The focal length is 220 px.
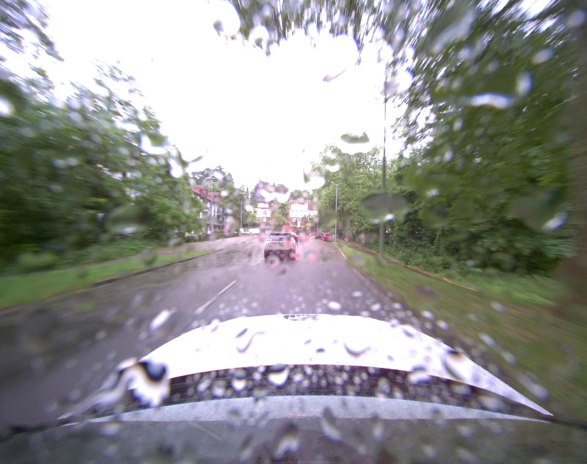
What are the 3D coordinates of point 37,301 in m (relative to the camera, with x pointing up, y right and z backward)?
(-1.52, -5.68, -4.80)

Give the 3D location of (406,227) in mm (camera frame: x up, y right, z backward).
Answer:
(284, 9892, -20005)

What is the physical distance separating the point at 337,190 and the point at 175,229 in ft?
78.3

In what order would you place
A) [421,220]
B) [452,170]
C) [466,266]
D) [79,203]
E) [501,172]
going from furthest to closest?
[421,220] > [466,266] > [79,203] > [501,172] > [452,170]

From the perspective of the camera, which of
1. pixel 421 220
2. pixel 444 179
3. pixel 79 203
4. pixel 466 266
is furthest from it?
pixel 421 220

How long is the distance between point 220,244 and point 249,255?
34.5 ft

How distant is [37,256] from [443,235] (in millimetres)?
24360

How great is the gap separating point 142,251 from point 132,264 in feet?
25.3

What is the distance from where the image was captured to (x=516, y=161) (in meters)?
8.42

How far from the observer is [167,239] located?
19.5 m

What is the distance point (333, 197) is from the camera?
3408 centimetres

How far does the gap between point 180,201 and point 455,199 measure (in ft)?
65.8

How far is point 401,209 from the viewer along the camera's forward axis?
21.4 meters

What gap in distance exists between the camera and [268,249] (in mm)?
11557

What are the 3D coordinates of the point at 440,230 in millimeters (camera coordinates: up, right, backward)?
(-1, 11187, -17158)

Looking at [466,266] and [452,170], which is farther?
[466,266]

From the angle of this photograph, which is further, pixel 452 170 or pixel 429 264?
pixel 429 264

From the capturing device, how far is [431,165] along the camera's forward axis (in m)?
6.54

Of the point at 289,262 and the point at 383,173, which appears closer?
the point at 383,173

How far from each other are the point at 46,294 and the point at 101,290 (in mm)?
1174

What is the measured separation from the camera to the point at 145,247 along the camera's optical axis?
15.5 meters

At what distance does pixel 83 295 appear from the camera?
19.0 ft

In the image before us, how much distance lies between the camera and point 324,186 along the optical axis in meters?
42.7
